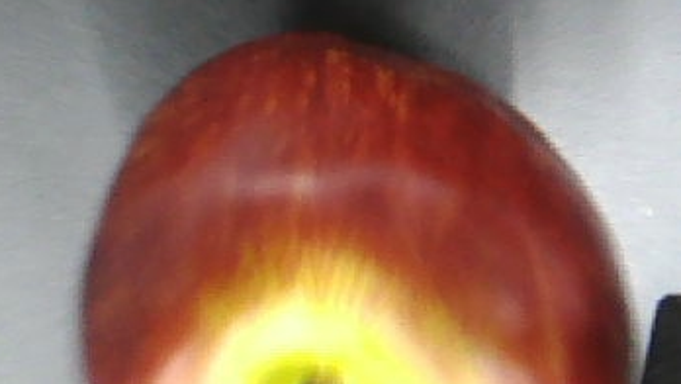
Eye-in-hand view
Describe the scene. A shiny, dark red apple with a yellow-green patch fills most of the view, cut off by the bottom edge. It rests against a plain gray surface with a dark shadow at the top. Part of something black shows at the lower right edge.
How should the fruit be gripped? Gently, around its sides, to avoid bruising
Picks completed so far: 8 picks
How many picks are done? 8 picks have been completed so far.
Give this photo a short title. Red apple close-up
gripper to the dark red apple @ x=351, y=273 move?? left right up down fwd back
In centimeters, please. 0.5cm to the right / 2.1cm up / 1.1cm back
